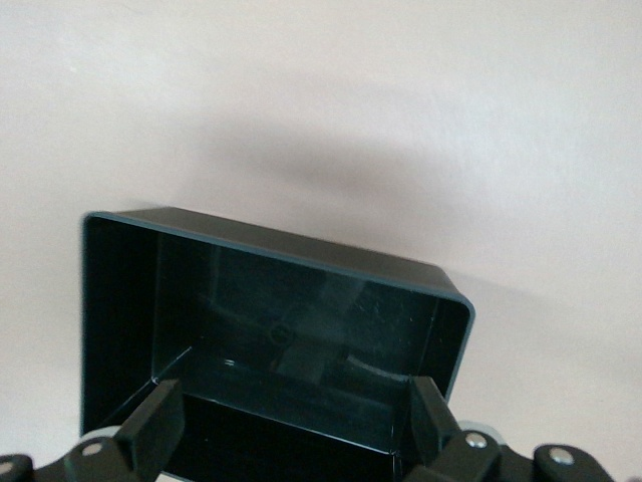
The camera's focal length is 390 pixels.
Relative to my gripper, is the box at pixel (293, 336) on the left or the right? Left.
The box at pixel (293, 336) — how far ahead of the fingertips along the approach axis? 25.9 centimeters.
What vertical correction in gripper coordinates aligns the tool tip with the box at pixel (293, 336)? Down: 7.5 centimeters.
